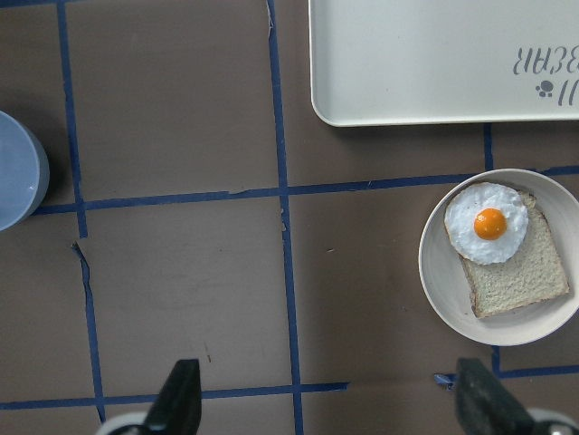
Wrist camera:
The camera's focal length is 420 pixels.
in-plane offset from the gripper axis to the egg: 19.5 centimetres right, then 2.6 centimetres up
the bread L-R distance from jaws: 25.5 centimetres right
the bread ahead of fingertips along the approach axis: 31.1 centimetres
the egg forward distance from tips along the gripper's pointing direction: 30.1 centimetres
